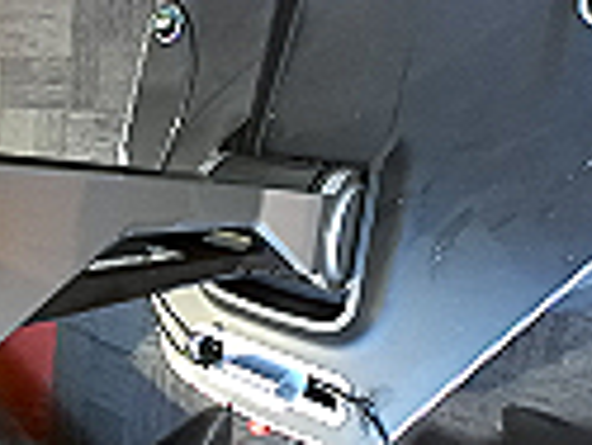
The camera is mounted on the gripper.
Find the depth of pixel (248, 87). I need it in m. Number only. 0.571
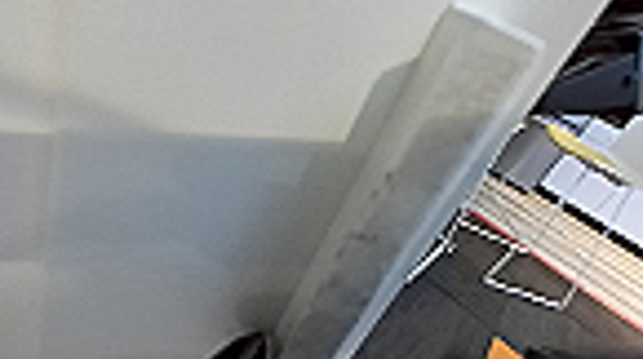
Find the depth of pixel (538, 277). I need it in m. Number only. 2.308
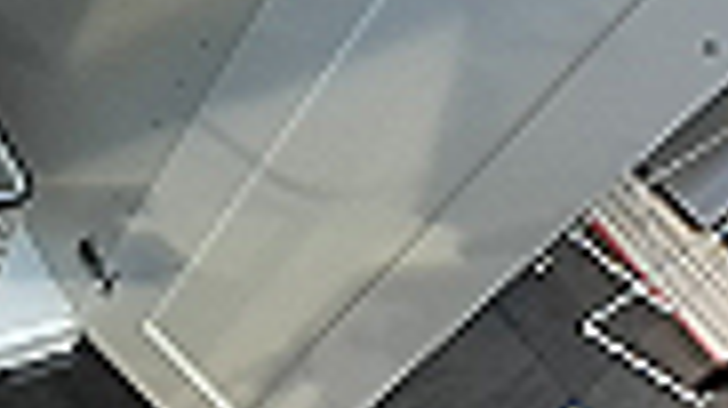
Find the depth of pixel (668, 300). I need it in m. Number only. 2.643
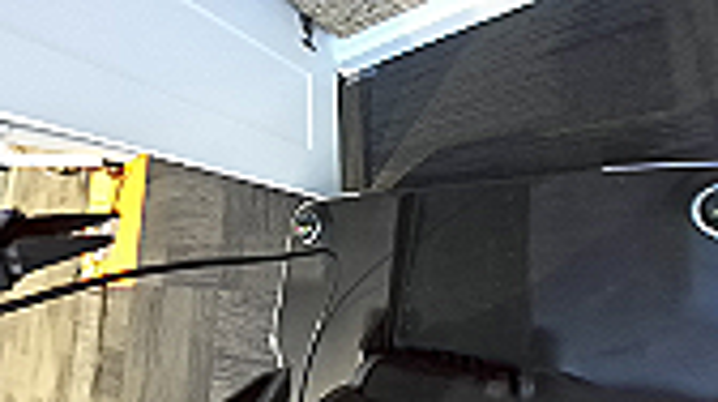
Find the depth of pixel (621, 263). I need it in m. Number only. 0.401
